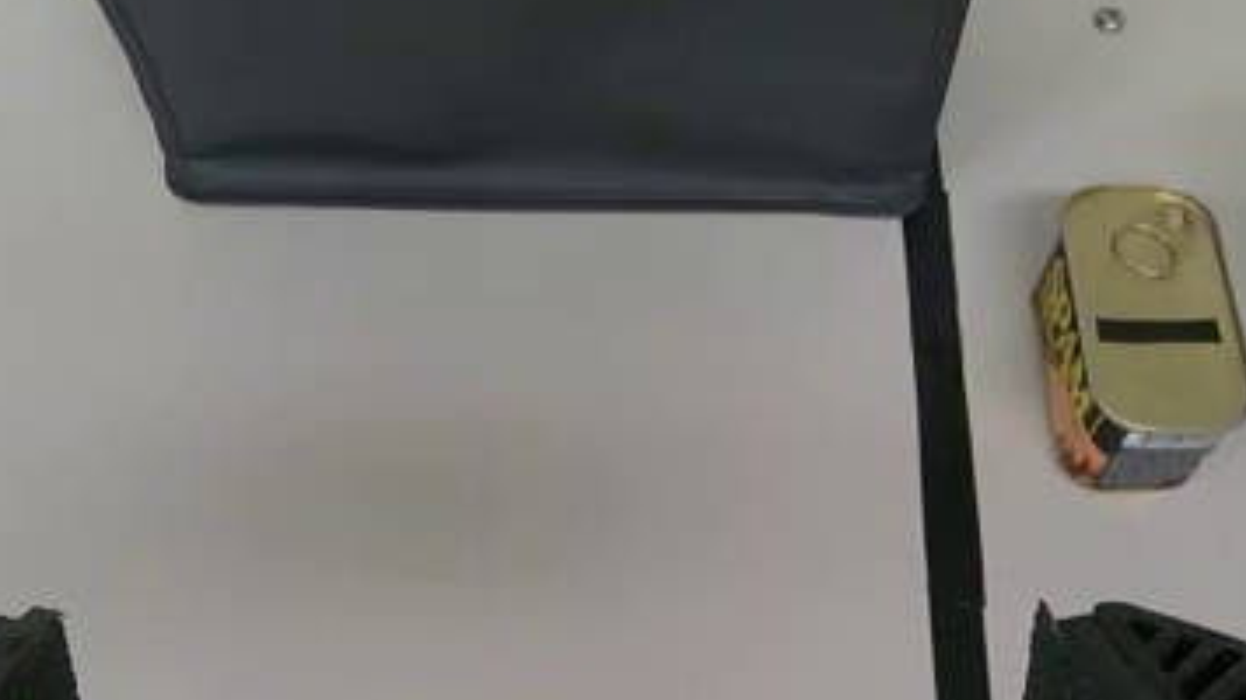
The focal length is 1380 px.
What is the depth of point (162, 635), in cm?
46.3
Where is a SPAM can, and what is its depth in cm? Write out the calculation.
Position in the image: (1153, 383)
Edges: (1125, 188), (1163, 486)
Span in pixels = sqrt((1163 - 1125)**2 + (486 - 188)**2) = 300 px
Actual span ~ 10.8 cm
Distance from the camera = focal length * actual span / span in pixels = 1380 * 10.8 / 300 = 49.7 cm
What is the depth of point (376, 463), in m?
0.491
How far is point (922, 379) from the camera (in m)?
0.510
